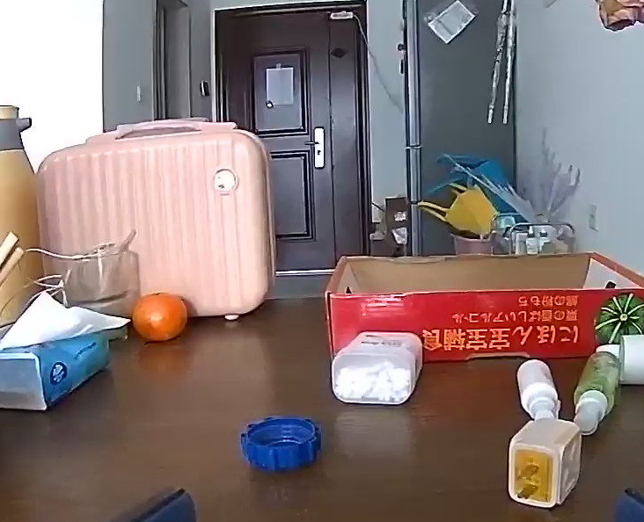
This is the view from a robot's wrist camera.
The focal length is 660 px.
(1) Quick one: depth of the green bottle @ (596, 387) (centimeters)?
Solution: I'd say 46 centimeters.
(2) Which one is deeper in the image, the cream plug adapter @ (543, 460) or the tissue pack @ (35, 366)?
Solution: The tissue pack, it's more distant.
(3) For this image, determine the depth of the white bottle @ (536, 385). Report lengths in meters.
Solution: Roughly 0.47 meters.
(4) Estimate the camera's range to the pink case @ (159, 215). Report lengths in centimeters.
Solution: Its depth is about 79 centimeters.
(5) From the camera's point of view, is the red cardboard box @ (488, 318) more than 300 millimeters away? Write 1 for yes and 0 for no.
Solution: 1
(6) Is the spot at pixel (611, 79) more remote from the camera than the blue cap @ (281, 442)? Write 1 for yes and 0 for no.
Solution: 1
